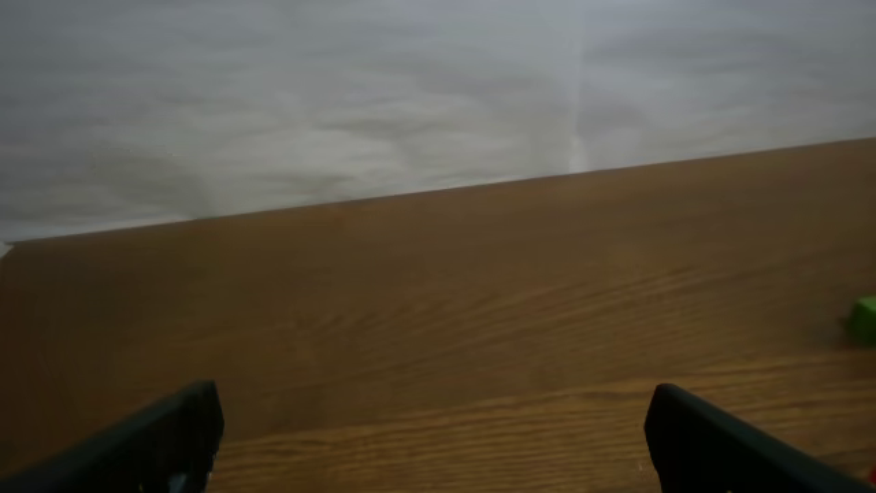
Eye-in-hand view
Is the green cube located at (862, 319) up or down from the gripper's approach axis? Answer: Go down.
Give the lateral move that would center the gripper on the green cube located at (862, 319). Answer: 0.320 metres to the right or so.
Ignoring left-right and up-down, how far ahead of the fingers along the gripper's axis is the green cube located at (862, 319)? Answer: The green cube located at (862, 319): 0.211 metres.
